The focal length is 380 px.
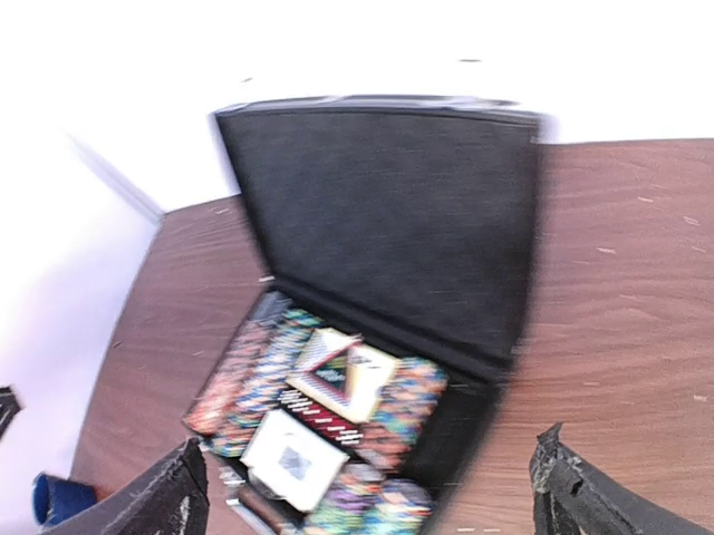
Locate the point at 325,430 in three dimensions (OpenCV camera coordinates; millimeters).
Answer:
(-35, 153, 327)

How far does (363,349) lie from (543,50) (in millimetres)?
364

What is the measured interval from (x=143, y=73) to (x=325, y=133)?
1.288 feet

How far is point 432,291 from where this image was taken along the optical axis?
29.2 centimetres

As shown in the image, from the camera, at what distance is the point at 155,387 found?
0.478m

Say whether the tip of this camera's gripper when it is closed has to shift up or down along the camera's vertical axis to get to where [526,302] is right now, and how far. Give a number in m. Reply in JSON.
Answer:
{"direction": "up", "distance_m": 0.030}

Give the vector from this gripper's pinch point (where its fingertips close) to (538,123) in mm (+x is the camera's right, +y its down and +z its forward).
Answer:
(86, -125, 73)

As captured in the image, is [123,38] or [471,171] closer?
[471,171]

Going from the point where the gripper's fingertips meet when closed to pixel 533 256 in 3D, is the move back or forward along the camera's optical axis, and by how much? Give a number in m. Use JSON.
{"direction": "forward", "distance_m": 0.120}

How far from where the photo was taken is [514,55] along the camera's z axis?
1.126 ft

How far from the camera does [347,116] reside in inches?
9.28

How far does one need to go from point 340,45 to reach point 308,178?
194 mm

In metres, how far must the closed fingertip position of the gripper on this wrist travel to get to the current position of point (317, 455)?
0.250

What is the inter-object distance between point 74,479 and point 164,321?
13.82 inches

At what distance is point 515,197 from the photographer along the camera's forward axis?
198mm

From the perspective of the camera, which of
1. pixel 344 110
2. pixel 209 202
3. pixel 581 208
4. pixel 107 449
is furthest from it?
pixel 209 202

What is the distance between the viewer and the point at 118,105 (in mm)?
502

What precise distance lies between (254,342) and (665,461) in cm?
41.2

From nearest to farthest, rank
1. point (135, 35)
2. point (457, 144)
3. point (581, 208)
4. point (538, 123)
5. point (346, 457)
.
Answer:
point (538, 123) < point (457, 144) < point (346, 457) < point (581, 208) < point (135, 35)

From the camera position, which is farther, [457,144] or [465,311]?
[465,311]

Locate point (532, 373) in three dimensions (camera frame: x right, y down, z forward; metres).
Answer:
(0.150, 0.096, 0.301)

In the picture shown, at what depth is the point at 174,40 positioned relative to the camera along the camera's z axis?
39.2cm

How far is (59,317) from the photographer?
539 mm

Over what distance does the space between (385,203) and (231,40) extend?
31.5 centimetres

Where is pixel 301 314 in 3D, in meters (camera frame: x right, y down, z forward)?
(-0.063, 0.051, 0.386)

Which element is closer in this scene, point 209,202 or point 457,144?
point 457,144

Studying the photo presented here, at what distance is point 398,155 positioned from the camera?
0.763 ft
